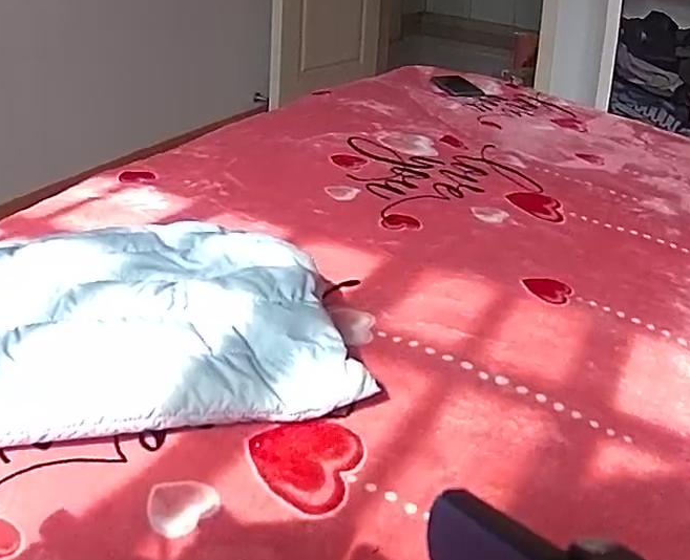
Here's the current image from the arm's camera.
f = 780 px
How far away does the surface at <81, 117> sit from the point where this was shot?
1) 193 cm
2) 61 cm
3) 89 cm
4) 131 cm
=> 1
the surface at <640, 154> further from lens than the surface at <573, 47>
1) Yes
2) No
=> 2
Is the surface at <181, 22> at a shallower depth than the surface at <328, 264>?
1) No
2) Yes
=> 1
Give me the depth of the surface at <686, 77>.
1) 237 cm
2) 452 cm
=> 1
